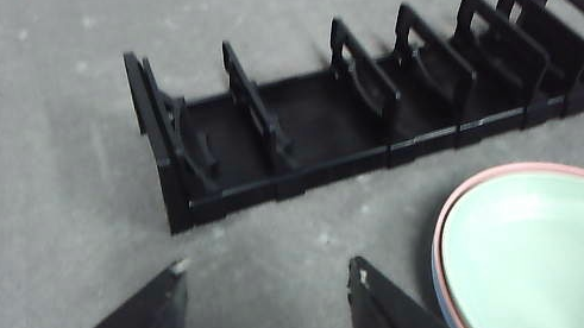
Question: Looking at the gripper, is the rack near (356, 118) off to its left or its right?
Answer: Right

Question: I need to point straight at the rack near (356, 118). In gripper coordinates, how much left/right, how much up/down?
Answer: Right 7.3 cm / down 6.7 cm

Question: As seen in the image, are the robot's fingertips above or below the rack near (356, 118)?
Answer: Below

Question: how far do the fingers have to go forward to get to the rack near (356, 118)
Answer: Around 33.6 cm

